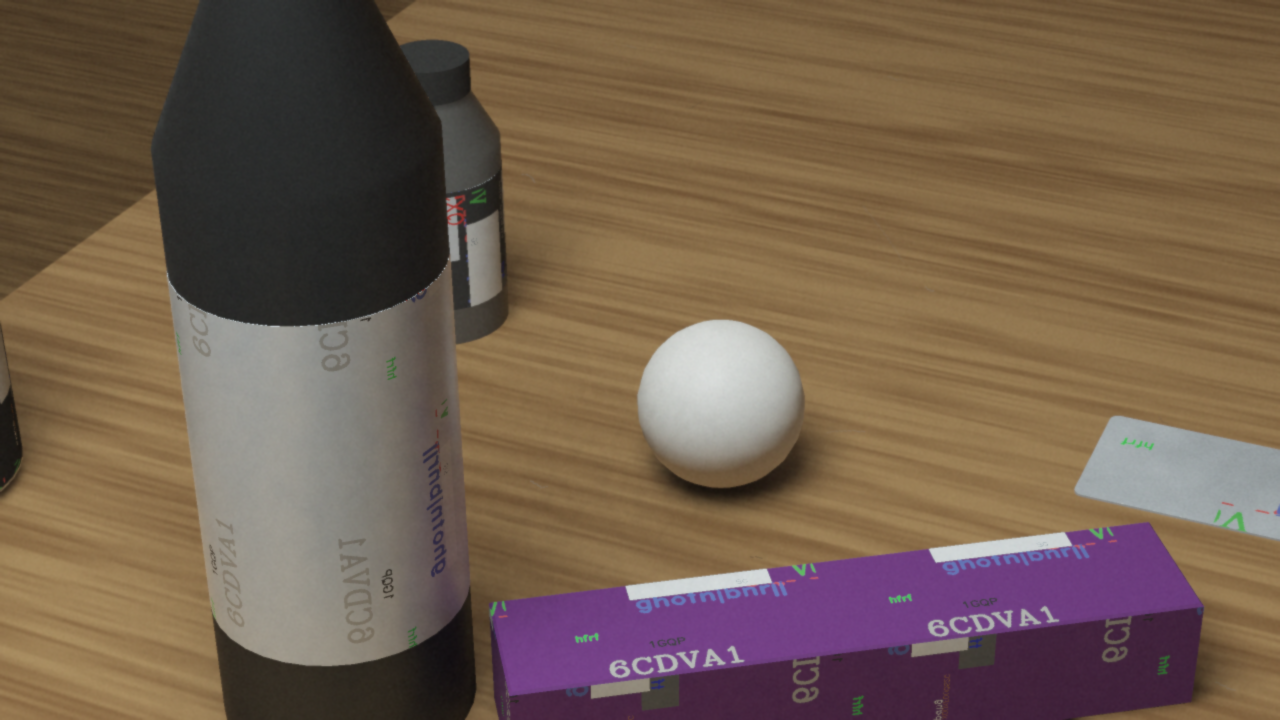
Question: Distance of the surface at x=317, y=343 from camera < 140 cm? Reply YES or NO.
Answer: YES

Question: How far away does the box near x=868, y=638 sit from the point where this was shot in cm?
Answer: roughly 67.4 cm

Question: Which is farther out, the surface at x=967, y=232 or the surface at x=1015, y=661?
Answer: the surface at x=967, y=232

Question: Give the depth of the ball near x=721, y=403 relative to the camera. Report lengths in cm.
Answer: roughly 77.2 cm

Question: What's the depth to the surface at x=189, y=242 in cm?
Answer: roughly 60.5 cm

